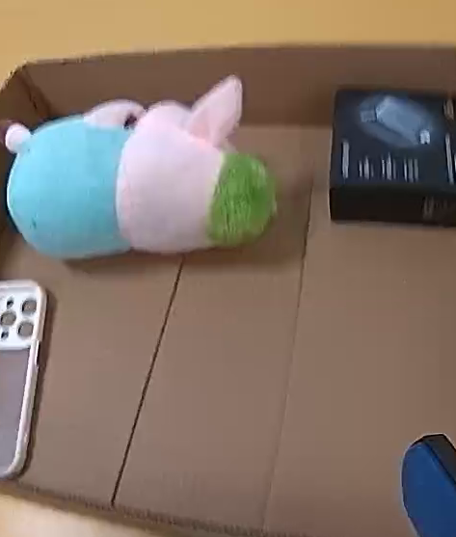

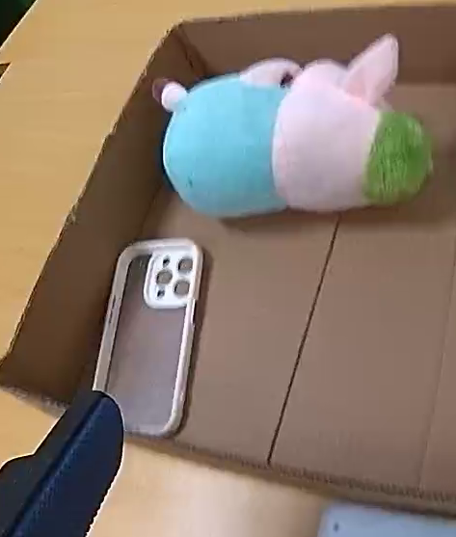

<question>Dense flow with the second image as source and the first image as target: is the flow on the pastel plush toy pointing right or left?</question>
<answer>Left</answer>
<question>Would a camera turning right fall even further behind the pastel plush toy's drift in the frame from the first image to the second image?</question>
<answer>No</answer>
